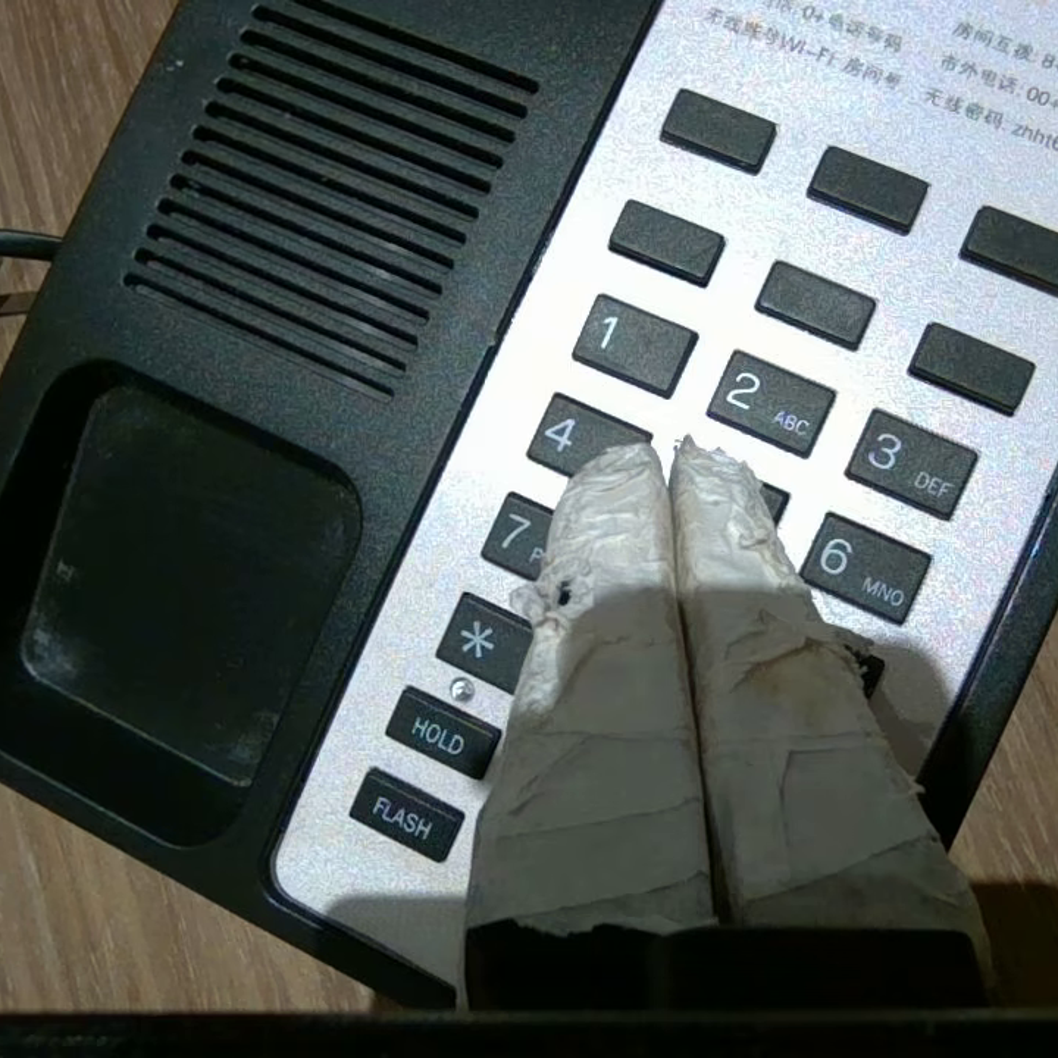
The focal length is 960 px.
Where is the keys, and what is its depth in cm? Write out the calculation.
Location: (769, 404)
Edges: (720, 382), (822, 425)
Span in the image = √((822 − 720)² + (425 − 382)²) = 111 px
Physical span ≈ 1.4 cm
Depth = focal length × physical span ÷ span in the image = 960 × 1.4 ÷ 111 = 12.1 cm
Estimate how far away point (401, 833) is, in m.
0.130
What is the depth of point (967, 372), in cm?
12.3
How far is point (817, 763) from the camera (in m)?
0.078
